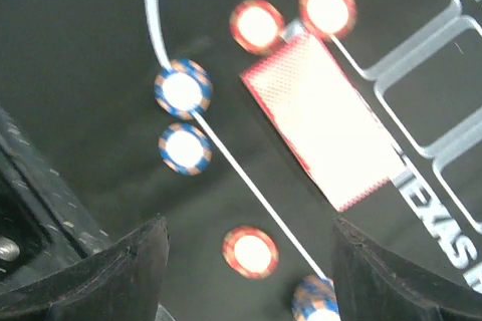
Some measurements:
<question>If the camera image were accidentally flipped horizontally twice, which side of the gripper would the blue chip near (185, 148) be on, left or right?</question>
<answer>left</answer>
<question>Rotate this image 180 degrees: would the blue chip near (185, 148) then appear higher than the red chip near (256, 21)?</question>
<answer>yes</answer>
